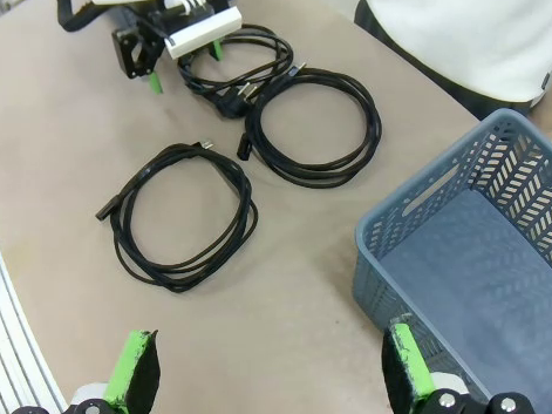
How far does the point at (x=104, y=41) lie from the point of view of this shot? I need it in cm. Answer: 62.7 cm
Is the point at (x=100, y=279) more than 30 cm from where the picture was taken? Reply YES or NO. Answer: YES
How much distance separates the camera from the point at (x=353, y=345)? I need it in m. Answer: 0.390 m
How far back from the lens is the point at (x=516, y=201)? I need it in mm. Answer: 414 mm
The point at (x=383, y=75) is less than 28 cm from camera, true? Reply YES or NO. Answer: NO
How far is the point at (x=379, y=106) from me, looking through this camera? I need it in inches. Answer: 20.8 in
